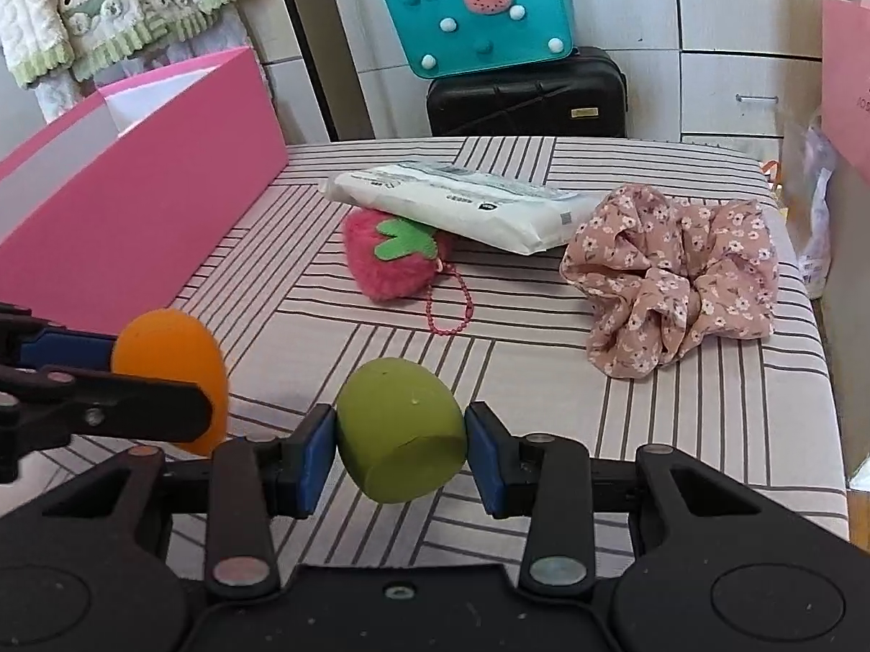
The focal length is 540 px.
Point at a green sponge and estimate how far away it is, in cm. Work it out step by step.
Location: (400, 437)
Edges: (343, 465), (452, 392)
Apparent size = √((452 - 343)² + (465 - 392)²) = 131 px
True size ≈ 3.5 cm
Depth = focal length · true size / apparent size = 540 · 3.5 / 131 = 14.4 cm
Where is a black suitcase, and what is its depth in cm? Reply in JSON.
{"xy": [527, 96], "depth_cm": 81.0}
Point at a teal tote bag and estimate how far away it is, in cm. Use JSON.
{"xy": [477, 13], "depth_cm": 76.4}
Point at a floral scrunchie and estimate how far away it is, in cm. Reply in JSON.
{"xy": [675, 272], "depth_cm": 19.8}
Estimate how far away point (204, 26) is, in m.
1.04
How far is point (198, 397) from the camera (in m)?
0.14
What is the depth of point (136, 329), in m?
0.16
